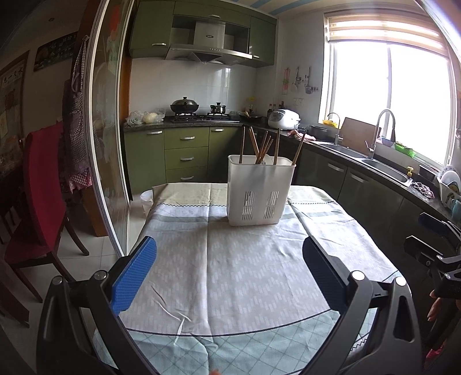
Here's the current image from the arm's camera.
width (the white plastic utensil holder):
5.4 inches
Distance (the white plastic utensil holder at (261,190), the clothed table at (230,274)):
7.2 inches
the white plastic utensil holder depth from viewpoint:
14.8 inches
